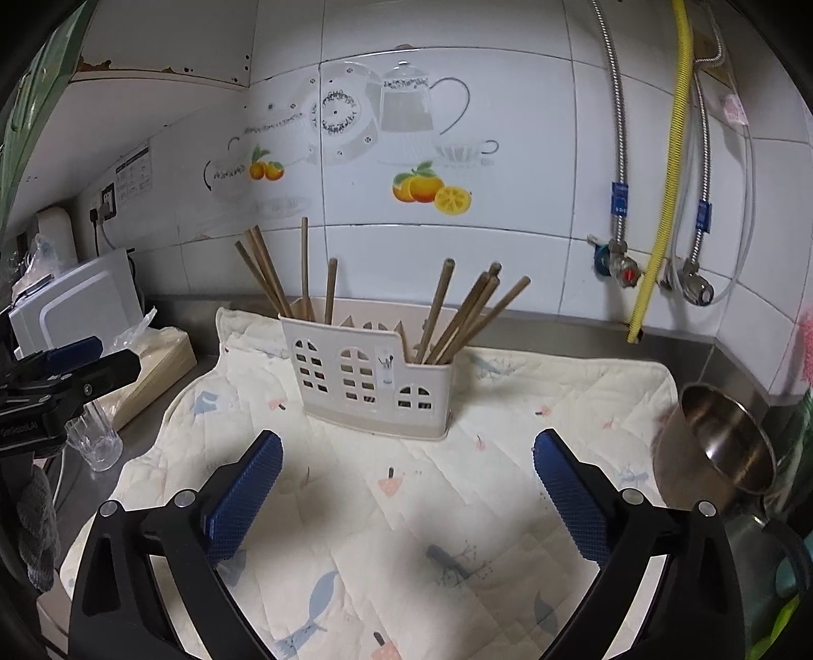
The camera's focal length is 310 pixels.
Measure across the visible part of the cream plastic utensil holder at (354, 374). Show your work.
True size ~ 15.5 cm
Opposite edges: (358, 429), (370, 301)
Size in pixels = sqrt((370 - 358)**2 + (429 - 301)**2) = 129 px
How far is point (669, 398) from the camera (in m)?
0.348
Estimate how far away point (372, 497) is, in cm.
28.7
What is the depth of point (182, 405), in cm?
37.1
